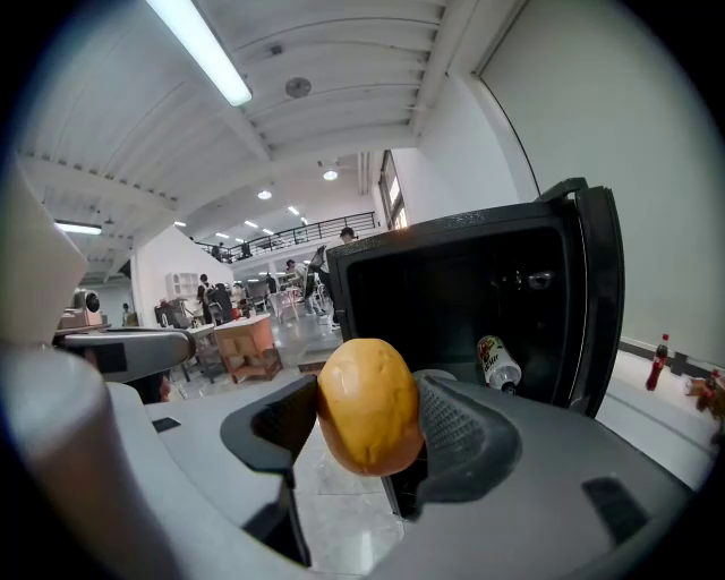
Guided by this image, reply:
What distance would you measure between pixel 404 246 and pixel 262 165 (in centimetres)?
278.5

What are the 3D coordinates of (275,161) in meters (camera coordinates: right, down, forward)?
(-1.221, -1.783, 1.891)

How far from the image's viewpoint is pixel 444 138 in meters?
1.44

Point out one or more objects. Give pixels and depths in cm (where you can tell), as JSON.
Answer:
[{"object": "can", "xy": [496, 363], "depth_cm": 33.4}, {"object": "fridge door", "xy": [597, 296]}, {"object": "open black fridge", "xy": [453, 296]}]

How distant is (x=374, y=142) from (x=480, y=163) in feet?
5.24

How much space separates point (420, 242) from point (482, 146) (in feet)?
5.30

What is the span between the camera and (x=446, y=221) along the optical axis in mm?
220

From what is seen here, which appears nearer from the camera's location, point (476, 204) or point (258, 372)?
point (476, 204)

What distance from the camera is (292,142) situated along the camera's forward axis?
1.87 m

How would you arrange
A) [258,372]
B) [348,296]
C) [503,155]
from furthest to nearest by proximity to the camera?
1. [258,372]
2. [503,155]
3. [348,296]

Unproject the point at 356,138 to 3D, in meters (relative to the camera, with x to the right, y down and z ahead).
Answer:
(-0.118, -2.134, 1.955)

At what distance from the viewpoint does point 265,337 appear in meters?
2.05

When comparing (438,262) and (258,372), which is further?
(258,372)

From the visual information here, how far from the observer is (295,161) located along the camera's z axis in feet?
6.42

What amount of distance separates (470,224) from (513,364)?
1.124 feet

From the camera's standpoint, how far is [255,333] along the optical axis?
185.9cm

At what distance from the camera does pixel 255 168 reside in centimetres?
188.8

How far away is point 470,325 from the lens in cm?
50.7
